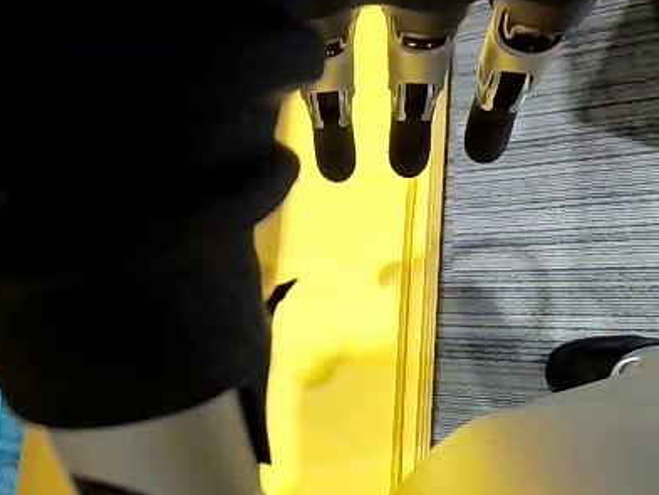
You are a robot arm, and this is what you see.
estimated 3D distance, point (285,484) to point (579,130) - 478 mm.
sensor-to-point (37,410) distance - 67 mm.
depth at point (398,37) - 122 mm.
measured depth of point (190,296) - 64 mm.
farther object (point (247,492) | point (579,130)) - Point (579,130).
